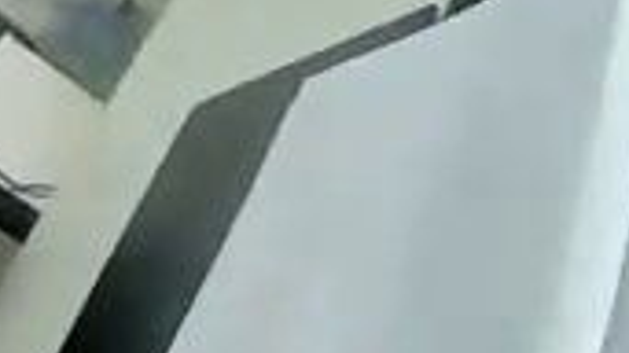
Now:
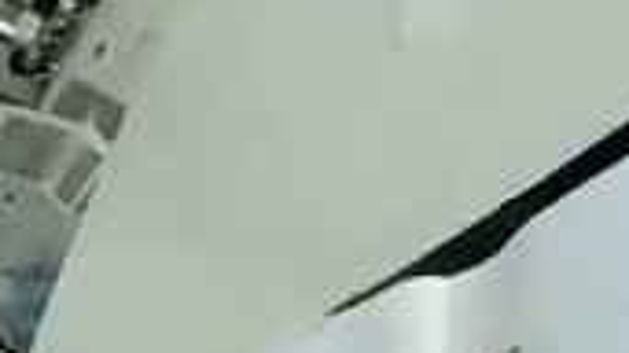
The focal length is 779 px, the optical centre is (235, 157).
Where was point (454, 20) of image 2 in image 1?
out of view
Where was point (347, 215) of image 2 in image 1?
out of view
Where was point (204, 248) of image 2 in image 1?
out of view
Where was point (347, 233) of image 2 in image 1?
out of view
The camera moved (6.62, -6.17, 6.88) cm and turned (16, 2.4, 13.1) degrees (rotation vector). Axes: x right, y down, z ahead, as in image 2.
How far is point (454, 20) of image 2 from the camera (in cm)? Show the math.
In image 1: out of view, so can't triangulate
Depth by eye ≈ 20.4 cm
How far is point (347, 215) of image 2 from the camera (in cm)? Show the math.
In image 1: out of view, so can't triangulate
Depth by eye ≈ 20.3 cm
